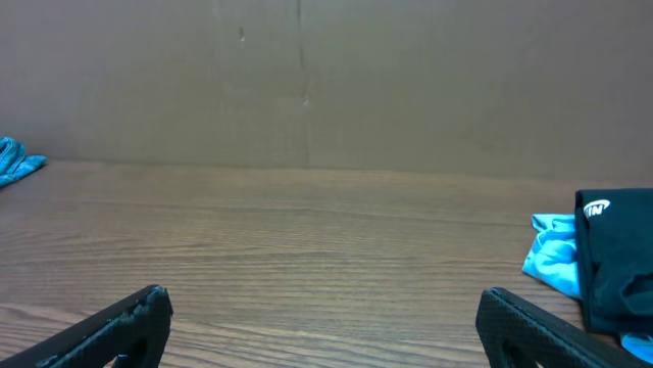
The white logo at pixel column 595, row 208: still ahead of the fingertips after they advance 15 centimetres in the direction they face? yes
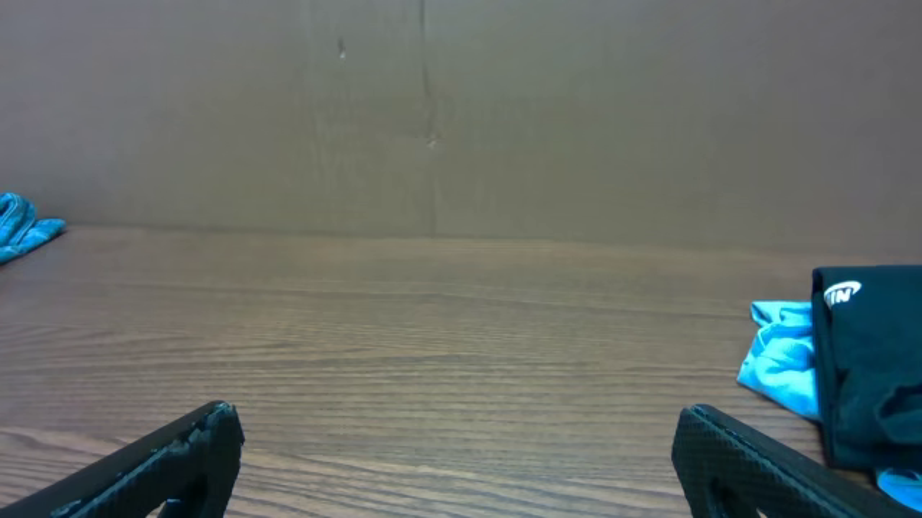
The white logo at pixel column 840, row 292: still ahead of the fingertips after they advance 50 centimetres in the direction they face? no
